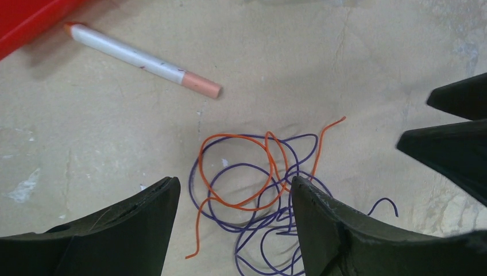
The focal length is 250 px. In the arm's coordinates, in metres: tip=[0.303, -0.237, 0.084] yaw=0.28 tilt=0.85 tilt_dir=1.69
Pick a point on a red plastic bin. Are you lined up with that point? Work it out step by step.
Red plastic bin: at (29, 16)
Where the gripper would land if lowered vertically: (223, 169)
Offset right in the image ≈ -0.128 m
Offset up in the image ≈ 0.104 m
Image right, in the arm's axes = (cos(yaw), sin(yaw)) = (cos(0.28), sin(0.28)) = (0.961, 0.276)
Image up, in the arm's axes = (-sin(yaw), cos(yaw)) = (-0.276, 0.961)
Move = offset right × image right + offset up × image up = -0.128 × (0.961, 0.276) + 0.104 × (-0.276, 0.961) = (-0.152, 0.065) m
New position = tip + move = (0.303, -0.237) + (-0.152, 0.065) = (0.151, -0.172) m
Length of the move = √((-0.152)² + 0.065²) = 0.165 m
Lined up (within 0.02 m)? 0.165 ≥ 0.02, so no
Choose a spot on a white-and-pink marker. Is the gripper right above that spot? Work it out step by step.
White-and-pink marker: at (83, 34)
Where the gripper would land if lowered vertically: (223, 169)
Offset right in the image ≈ -0.107 m
Offset up in the image ≈ 0.103 m
Image right, in the arm's axes = (cos(yaw), sin(yaw)) = (cos(0.28), sin(0.28)) = (0.961, 0.276)
Image up, in the arm's axes = (-sin(yaw), cos(yaw)) = (-0.276, 0.961)
Move = offset right × image right + offset up × image up = -0.107 × (0.961, 0.276) + 0.103 × (-0.276, 0.961) = (-0.131, 0.069) m
New position = tip + move = (0.303, -0.237) + (-0.131, 0.069) = (0.172, -0.168) m
Length of the move = √((-0.131)² + 0.069²) = 0.148 m
Lined up (within 0.02 m)? 0.148 ≥ 0.02, so no
